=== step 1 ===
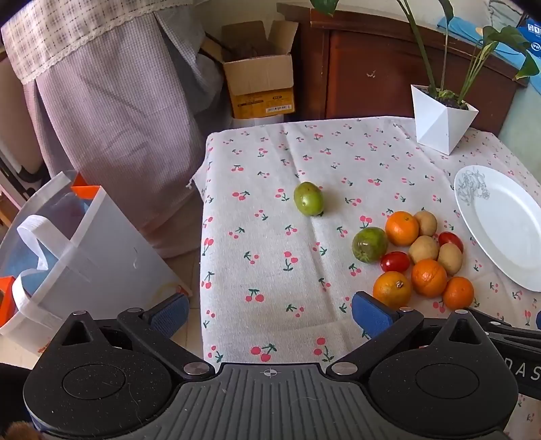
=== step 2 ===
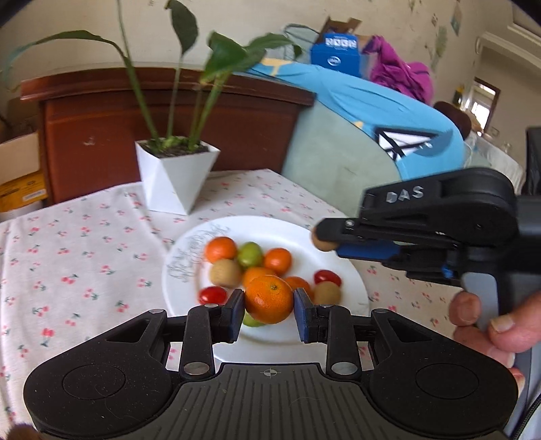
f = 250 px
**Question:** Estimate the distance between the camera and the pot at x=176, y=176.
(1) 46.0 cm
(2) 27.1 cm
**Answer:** 2

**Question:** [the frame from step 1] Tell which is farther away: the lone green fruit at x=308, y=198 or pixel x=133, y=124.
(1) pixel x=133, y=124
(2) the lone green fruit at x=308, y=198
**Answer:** 1

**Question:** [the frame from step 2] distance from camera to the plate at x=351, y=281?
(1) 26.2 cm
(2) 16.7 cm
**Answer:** 1

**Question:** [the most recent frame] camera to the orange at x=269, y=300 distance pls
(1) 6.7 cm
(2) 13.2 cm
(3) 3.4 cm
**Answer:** 2

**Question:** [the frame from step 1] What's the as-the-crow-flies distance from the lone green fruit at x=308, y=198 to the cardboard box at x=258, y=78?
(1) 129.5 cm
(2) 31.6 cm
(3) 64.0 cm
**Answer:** 2

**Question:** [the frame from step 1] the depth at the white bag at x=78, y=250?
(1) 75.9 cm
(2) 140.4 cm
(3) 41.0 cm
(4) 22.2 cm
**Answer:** 4

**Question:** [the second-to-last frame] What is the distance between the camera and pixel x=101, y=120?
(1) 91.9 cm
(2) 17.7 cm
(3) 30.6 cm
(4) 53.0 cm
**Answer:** 3

